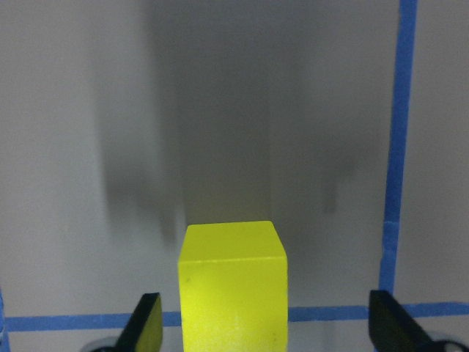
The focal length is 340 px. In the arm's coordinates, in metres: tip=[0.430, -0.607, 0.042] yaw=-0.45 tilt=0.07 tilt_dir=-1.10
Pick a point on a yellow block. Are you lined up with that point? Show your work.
Yellow block: at (231, 265)
Going straight down, the gripper lands at: (262, 299)
Gap right in the picture ≈ -0.014 m
Gap up in the picture ≈ 0.018 m
Picture right, in the arm's axes = (cos(yaw), sin(yaw)) = (cos(-0.45), sin(-0.45)) = (0.900, -0.435)
Picture up, in the arm's axes = (-sin(yaw), cos(yaw)) = (0.435, 0.900)
Move = gap right * picture right + gap up * picture up = -0.014 * (0.900, -0.435) + 0.018 * (0.435, 0.900) = (-0.005, 0.022) m
Goal = tip + move = (0.430, -0.607) + (-0.005, 0.022) = (0.425, -0.585) m
Length of the move = sqrt((-0.005)^2 + 0.022^2) = 0.023 m
Lined up (within 0.02 m)? 0.023 >= 0.02, so no
